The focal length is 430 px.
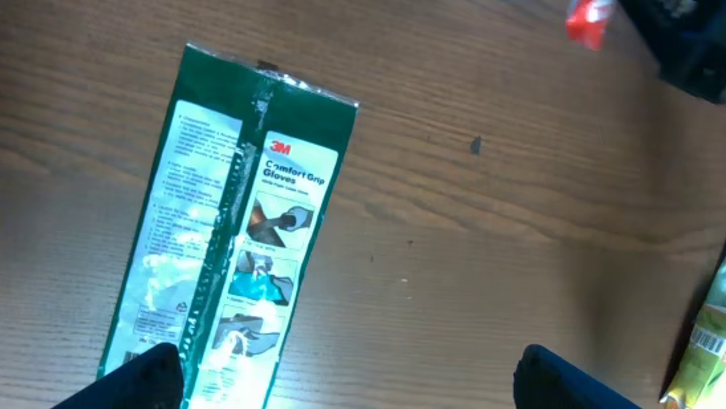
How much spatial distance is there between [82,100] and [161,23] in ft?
0.261

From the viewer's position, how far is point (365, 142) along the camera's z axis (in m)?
0.367

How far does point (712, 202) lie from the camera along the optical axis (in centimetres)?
49.0

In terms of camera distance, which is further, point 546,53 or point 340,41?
point 546,53

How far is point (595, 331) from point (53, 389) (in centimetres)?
51.3

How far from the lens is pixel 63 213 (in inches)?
12.13

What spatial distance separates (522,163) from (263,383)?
306 millimetres

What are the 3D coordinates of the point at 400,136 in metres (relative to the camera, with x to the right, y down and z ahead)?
(0.032, -0.059, 0.376)

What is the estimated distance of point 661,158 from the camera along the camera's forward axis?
462 mm

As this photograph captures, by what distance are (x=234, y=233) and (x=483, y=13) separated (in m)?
0.283

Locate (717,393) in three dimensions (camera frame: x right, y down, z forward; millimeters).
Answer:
(382, 205, 472)

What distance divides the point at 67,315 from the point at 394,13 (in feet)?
1.158

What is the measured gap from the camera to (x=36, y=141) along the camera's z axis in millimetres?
298

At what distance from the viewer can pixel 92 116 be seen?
306 millimetres

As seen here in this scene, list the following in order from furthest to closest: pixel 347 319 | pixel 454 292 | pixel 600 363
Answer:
pixel 600 363
pixel 454 292
pixel 347 319

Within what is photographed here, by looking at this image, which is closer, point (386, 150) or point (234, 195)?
point (234, 195)

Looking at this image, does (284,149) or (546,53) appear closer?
(284,149)

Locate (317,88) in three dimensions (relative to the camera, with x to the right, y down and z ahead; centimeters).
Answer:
(-3.7, -9.3, 34.9)

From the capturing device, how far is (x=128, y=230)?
32.2 centimetres

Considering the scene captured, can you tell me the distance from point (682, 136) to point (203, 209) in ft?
1.592

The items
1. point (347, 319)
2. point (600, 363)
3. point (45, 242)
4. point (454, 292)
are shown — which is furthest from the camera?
point (600, 363)

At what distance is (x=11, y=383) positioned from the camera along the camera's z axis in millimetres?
312

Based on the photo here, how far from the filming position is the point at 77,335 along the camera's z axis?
1.055 feet
